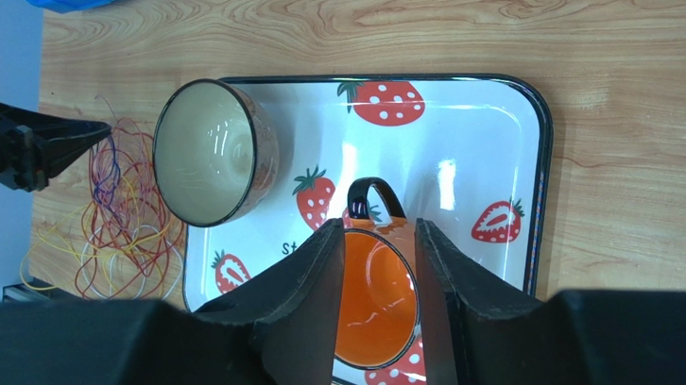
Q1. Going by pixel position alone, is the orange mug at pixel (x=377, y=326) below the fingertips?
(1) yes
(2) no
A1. 1

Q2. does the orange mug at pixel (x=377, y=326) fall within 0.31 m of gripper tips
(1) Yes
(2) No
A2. 1

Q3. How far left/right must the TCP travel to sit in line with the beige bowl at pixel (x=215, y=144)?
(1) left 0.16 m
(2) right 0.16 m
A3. 1

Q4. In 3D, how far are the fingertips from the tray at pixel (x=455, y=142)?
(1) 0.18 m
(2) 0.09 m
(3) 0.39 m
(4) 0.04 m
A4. 1

